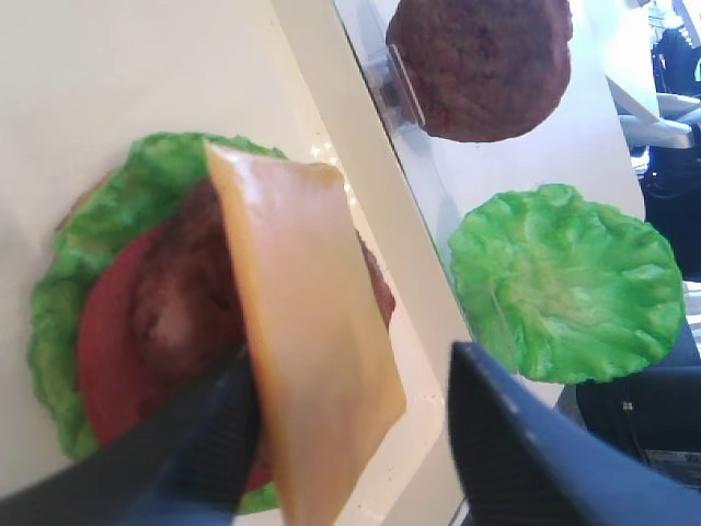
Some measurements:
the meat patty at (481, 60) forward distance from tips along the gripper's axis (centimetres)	15.6
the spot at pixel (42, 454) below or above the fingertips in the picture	below
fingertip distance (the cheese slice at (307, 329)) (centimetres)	1.4
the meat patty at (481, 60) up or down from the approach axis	up
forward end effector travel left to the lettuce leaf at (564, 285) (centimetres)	14.8
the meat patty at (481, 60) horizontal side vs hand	right
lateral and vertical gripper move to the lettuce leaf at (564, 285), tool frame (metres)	right: 0.111, down: 0.055
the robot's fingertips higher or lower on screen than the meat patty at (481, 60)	lower
